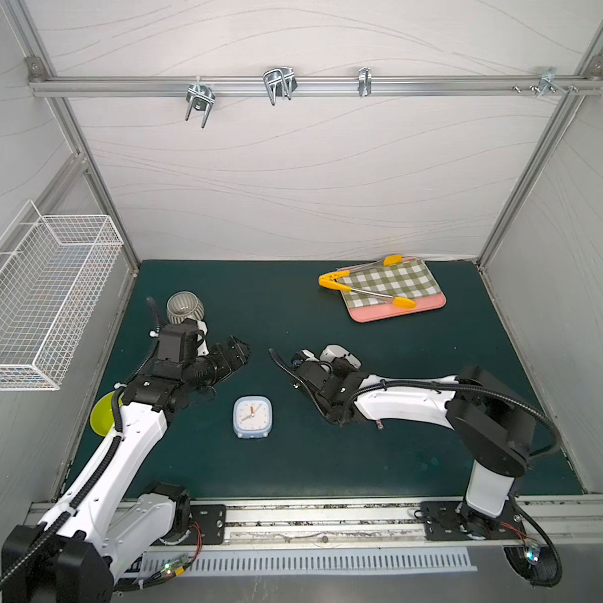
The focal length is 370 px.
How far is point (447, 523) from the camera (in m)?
0.750
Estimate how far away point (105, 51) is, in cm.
79.2
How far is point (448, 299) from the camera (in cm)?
113.9
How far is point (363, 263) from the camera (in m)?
1.167
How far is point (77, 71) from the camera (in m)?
0.817
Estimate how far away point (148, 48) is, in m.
0.781
